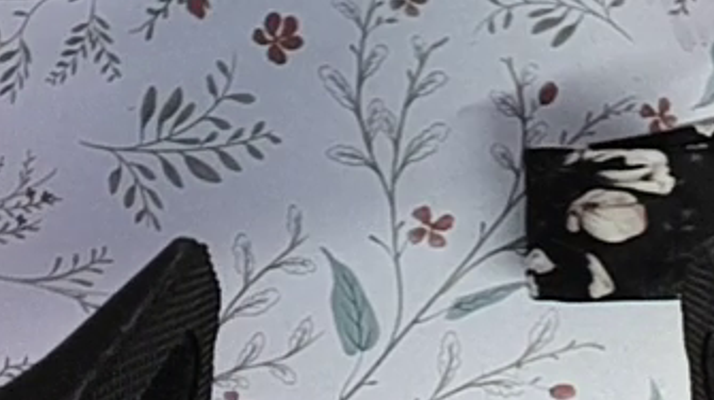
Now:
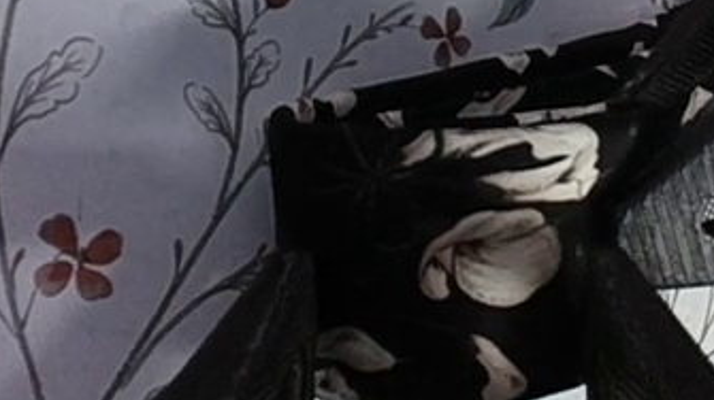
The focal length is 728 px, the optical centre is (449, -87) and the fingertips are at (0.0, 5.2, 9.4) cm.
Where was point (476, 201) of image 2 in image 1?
[594, 183]
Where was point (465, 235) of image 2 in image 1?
[588, 200]
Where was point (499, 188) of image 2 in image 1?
[607, 178]
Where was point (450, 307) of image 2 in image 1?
[579, 237]
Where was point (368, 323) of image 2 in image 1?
[544, 245]
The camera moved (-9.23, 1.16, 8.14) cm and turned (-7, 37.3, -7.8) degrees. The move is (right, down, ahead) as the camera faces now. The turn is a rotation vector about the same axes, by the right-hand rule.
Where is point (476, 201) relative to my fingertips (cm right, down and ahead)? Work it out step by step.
Match in image 1: (594, 183)
Lens distortion: significant, but it mostly cancels in the depth
Corrected for the turn = (594, 183) rotated by (7, -37.3, 7.8) degrees = (61, 89)
Parallax in x = 61 - 476 = -415 px
Pixels from centre = 61 - 449 = -388 px
Depth = (focal length * move right - pixels from centre * move ahead) / parallax = (728 * (-9.23) - (-388) * 8.14) / (-415) = (-6719.44 - (-3158.32)) / (-415) = -3561.12 / (-415) = 8.6 cm
Right of the camera ~ 0.3 cm
Down from the camera ~ 3.6 cm
Offset = (right, down, depth) - fingertips = (0.3, 3.6, 8.6) - (0.0, 5.2, 9.4) = (0.3, -1.6, -0.8) cm
If I closed now, would that point be between the fingertips? maybe
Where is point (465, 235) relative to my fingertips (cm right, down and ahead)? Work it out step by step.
Match in image 1: (588, 200)
Lens distortion: significant, but it mostly cancels in the depth
Corrected for the turn = (588, 200) rotated by (7, -37.3, 7.8) degrees = (52, 107)
Parallax in x = 52 - 465 = -413 px
Pixels from centre = 52 - 449 = -397 px
Depth = (focal length * move right - pixels from centre * move ahead) / parallax = (728 * (-9.23) - (-397) * 8.14) / (-413) = (-6719.44 - (-3231.58)) / (-413) = -3487.86 / (-413) = 8.4 cm
Right of the camera ~ 0.2 cm
Down from the camera ~ 4.0 cm
Offset = (right, down, depth) - fingertips = (0.2, 4.0, 8.4) - (0.0, 5.2, 9.4) = (0.2, -1.2, -1.0) cm
If I closed now, would that point be between the fingertips? maybe
